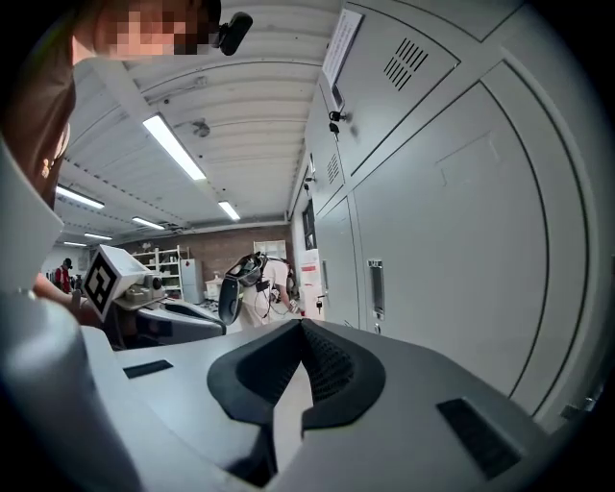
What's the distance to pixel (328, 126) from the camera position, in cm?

36.1 cm.

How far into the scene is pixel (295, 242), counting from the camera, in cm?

407.1 cm.

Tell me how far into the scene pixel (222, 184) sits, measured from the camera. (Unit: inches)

98.8 in.

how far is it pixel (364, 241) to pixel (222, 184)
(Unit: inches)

120.7 in.

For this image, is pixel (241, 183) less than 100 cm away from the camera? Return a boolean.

False

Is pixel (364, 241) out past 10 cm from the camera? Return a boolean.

True

